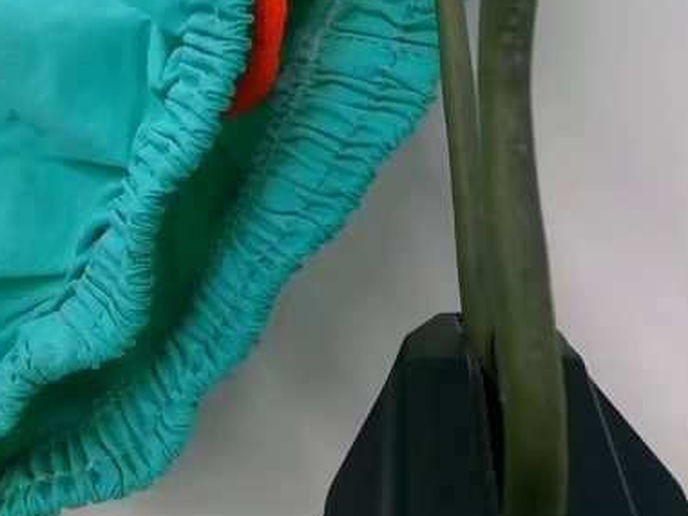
<question>Estimate the camera's range to point (525, 290). A rough figure will do. Reply in plain English.</question>
<answer>Roughly 63 mm.</answer>
<question>Estimate the camera's range to point (306, 207). A rough figure will do. Reply in plain English.</question>
<answer>Roughly 99 mm.</answer>
<question>Estimate the camera's range to point (428, 422). A rough figure will do. Reply in plain English.</question>
<answer>Roughly 65 mm.</answer>
<question>Estimate the camera's range to point (605, 511). A rough figure will do. Reply in plain English.</question>
<answer>Roughly 60 mm.</answer>
<question>Estimate the camera's range to point (143, 134). A rough figure will do. Reply in plain English.</question>
<answer>Roughly 91 mm.</answer>
<question>Estimate the camera's range to point (42, 334). A rough figure will do. Reply in plain English.</question>
<answer>Roughly 99 mm.</answer>
<question>Work out how far point (33, 509) is from the camera's viewpoint. A rough figure will do. Reply in plain English.</question>
<answer>That's 110 mm.</answer>
<question>What's the spatial distance between point (42, 334) and point (143, 134)? A rough figure will do. Reply in plain English.</question>
<answer>That's roughly 31 mm.</answer>
